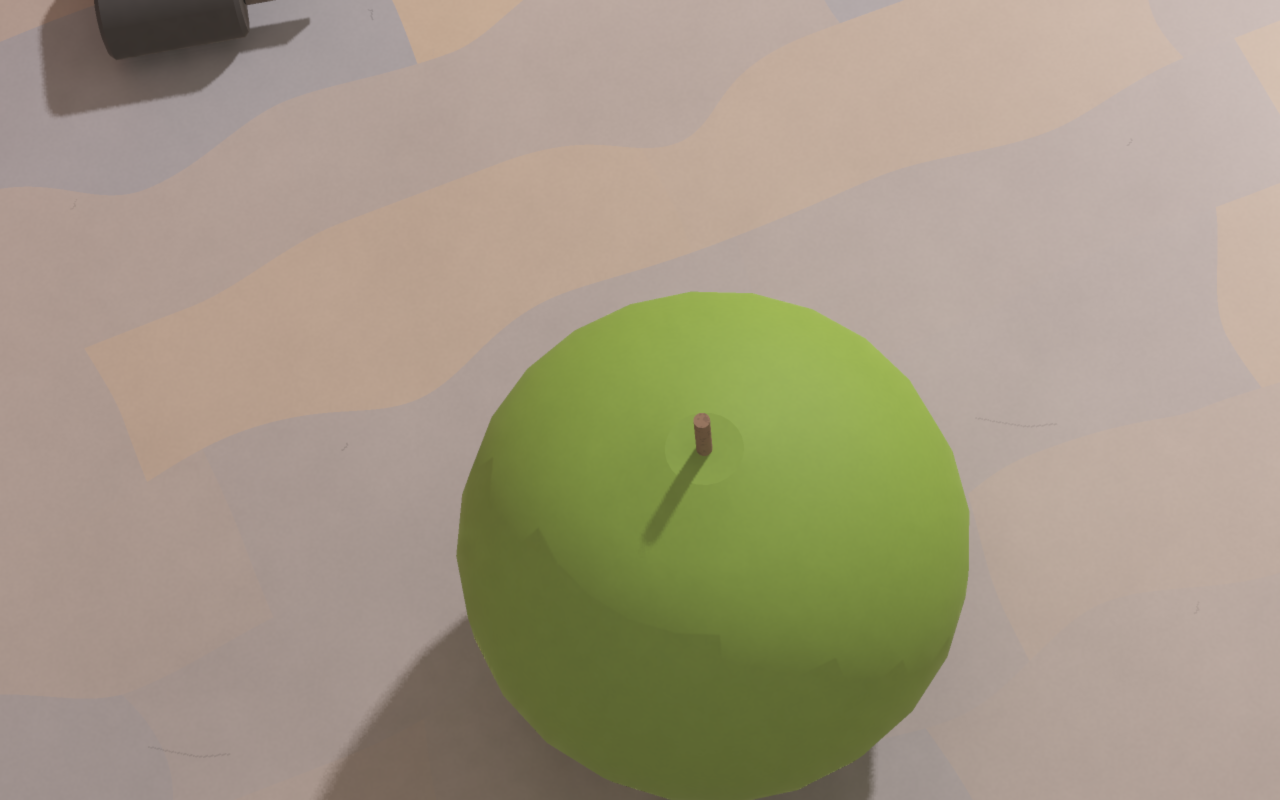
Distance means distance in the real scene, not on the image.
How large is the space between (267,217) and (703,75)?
89 mm

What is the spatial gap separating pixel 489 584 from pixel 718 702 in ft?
0.138

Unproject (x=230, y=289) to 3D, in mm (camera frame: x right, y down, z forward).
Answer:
(-78, -21, 526)

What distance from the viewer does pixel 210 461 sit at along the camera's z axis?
511 mm

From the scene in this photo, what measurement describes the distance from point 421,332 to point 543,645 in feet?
0.356

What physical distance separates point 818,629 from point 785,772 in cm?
2.9

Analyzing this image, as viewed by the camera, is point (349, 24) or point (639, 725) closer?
point (639, 725)

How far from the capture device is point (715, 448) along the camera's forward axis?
42.1cm

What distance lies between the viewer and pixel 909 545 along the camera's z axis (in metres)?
0.427

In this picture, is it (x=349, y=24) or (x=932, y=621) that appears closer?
(x=932, y=621)

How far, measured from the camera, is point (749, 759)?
42.9 cm

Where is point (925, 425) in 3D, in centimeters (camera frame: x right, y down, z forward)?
(4.5, 0.4, 44.1)

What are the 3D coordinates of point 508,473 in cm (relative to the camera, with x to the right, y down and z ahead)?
(-2.1, 1.2, 43.4)

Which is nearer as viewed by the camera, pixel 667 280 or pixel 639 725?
pixel 639 725

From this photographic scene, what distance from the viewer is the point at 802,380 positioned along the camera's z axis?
429 mm

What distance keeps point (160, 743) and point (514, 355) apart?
0.317 ft

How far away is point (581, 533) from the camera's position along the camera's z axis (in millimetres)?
421

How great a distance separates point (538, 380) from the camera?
0.442m

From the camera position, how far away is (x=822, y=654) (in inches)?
16.54

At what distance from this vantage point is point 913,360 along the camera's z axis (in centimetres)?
51.1

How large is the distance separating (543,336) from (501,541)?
0.305 ft
